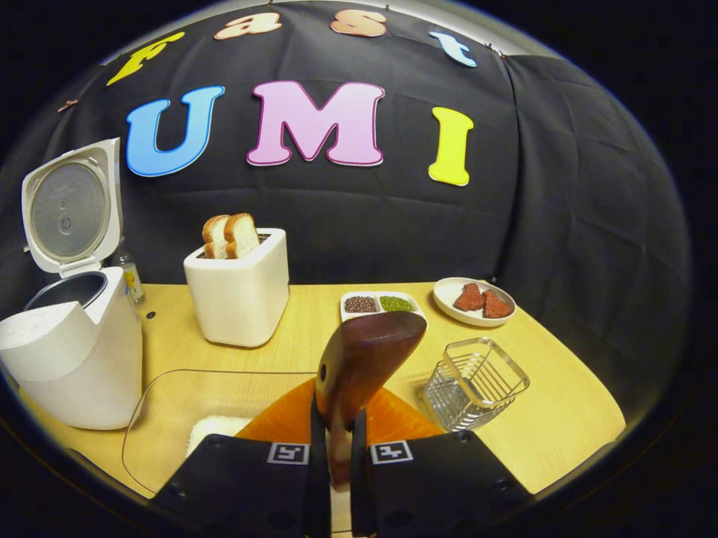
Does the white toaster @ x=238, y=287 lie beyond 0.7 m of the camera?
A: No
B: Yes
A
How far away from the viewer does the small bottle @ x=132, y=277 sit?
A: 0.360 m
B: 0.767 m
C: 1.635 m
A
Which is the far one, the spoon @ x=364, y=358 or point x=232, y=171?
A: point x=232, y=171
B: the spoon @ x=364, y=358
A
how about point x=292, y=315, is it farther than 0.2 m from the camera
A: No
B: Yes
B
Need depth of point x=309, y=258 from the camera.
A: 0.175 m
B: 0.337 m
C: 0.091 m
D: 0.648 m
D
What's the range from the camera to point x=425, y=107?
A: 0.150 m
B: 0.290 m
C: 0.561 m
C
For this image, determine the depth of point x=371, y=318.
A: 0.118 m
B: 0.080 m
B
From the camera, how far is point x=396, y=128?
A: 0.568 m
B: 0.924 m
A
